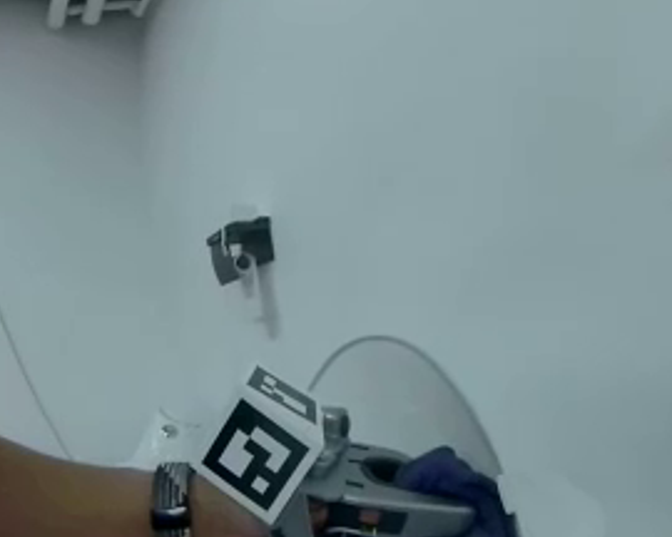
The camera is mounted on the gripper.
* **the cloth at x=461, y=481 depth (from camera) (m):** 0.221
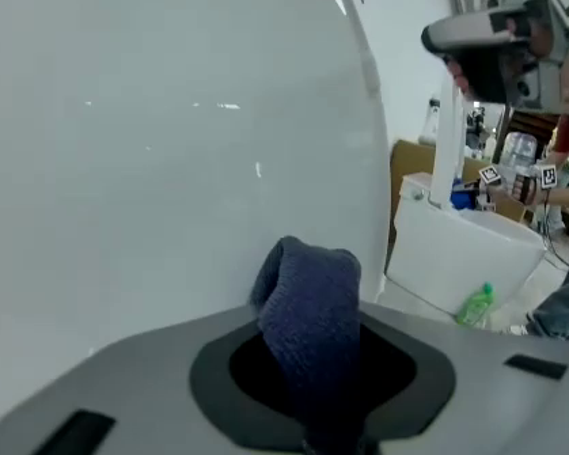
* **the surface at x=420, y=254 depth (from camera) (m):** 0.769
